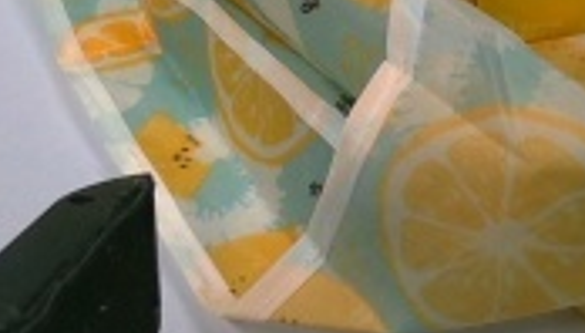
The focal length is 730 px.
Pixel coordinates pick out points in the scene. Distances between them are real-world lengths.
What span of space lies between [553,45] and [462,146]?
0.08 m

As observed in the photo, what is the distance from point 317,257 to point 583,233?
2.17 inches

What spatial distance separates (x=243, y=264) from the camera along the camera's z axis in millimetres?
168

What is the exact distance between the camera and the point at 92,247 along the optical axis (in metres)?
0.08

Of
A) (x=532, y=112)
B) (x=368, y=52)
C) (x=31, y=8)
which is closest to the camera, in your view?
(x=532, y=112)

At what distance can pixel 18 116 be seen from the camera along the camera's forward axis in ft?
0.70

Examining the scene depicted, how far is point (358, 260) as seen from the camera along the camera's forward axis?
15.1 cm

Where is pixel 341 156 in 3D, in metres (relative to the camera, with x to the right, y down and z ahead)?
(0.010, -0.002, 0.147)

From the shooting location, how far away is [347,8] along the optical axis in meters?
0.15

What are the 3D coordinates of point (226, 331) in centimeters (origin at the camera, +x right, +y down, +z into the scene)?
(-1.4, 3.6, 16.3)

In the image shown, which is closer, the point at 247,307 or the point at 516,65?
the point at 516,65

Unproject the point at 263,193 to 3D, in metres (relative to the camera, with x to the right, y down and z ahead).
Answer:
(-0.007, 0.007, 0.182)

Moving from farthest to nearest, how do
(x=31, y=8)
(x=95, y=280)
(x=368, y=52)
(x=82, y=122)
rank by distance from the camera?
1. (x=31, y=8)
2. (x=82, y=122)
3. (x=368, y=52)
4. (x=95, y=280)

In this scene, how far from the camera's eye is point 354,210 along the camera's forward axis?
14.9cm

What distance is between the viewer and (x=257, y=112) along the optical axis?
7.26 inches

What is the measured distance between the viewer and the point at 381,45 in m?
0.15

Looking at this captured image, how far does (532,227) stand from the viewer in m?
0.13

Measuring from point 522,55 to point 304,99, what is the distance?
0.177 feet

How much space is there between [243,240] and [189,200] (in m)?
0.02

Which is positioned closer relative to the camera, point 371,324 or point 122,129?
point 371,324

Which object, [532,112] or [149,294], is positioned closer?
[149,294]

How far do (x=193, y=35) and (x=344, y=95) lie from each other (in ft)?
0.19

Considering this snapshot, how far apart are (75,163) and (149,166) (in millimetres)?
24
